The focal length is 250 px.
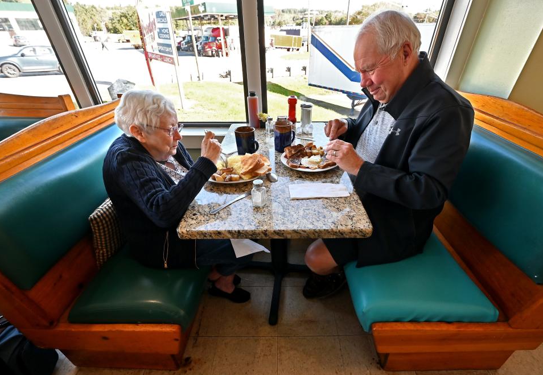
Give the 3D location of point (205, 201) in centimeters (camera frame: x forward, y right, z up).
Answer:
(98, -26, -6)

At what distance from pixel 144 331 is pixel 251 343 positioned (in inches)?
23.0

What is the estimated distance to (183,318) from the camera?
1.03 meters

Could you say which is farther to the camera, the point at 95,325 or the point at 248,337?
the point at 248,337

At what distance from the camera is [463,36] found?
1.68 meters

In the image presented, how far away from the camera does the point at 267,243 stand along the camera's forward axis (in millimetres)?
2054

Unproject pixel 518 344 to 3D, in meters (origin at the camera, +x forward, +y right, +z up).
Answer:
(1.00, 1.01, -0.64)

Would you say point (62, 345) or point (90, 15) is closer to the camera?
point (62, 345)

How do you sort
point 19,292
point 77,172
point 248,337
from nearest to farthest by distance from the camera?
point 19,292, point 77,172, point 248,337

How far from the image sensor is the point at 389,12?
94 centimetres

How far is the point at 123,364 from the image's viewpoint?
1.23 metres

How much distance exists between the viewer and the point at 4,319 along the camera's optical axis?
3.94 ft

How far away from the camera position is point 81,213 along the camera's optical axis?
112cm

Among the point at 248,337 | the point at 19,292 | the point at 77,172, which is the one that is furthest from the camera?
the point at 248,337

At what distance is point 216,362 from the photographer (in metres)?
1.27

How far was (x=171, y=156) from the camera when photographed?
1318mm

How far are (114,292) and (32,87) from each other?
250cm

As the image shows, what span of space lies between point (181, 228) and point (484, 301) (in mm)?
1200

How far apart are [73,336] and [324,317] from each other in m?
1.24

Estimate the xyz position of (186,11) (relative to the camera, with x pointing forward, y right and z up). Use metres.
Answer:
(1.96, -0.67, 1.39)

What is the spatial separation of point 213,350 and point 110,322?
0.55 m

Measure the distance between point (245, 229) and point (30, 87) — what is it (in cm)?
290
